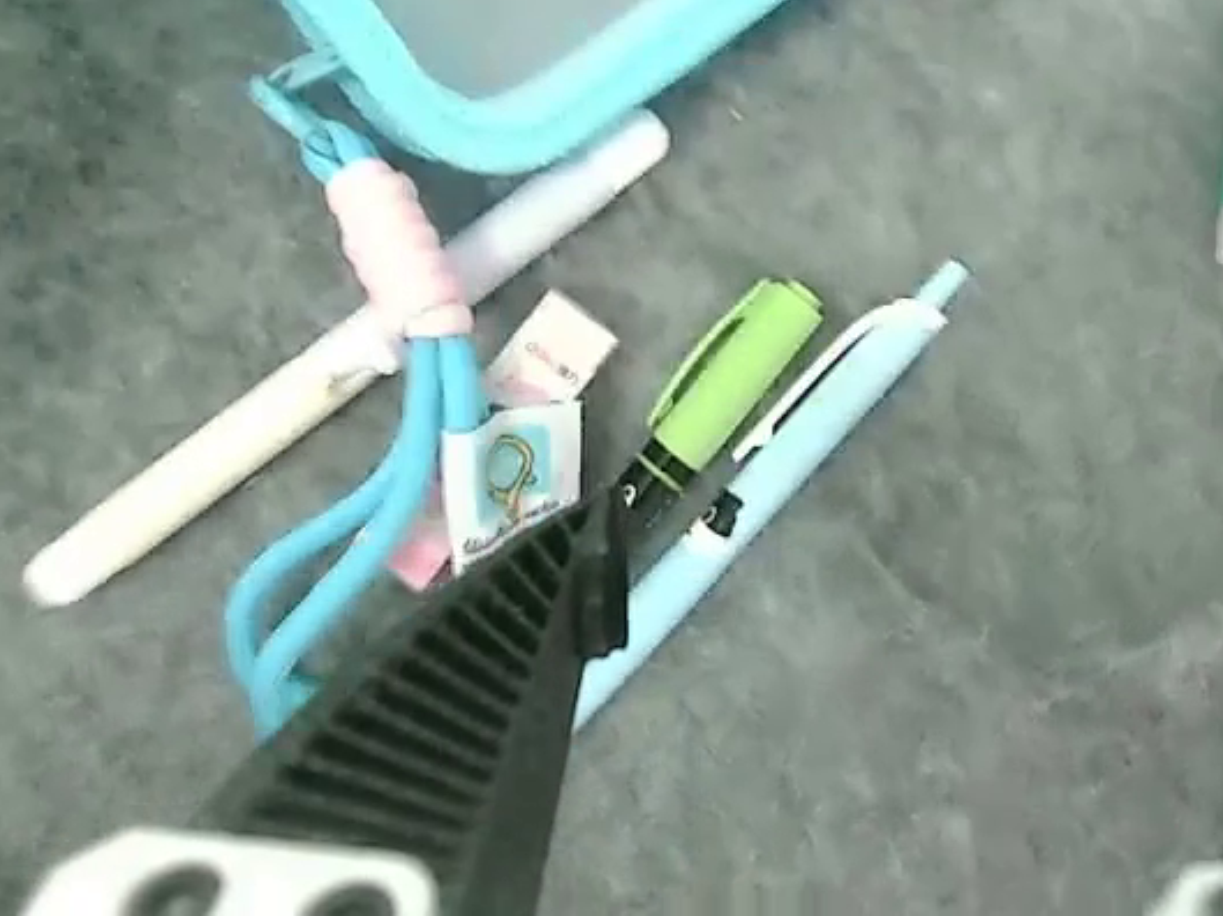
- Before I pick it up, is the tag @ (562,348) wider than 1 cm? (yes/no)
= yes
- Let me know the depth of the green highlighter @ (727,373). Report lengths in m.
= 0.202
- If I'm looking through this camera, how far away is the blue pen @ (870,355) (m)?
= 0.209
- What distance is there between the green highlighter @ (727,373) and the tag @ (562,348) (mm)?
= 32
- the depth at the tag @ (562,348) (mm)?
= 191
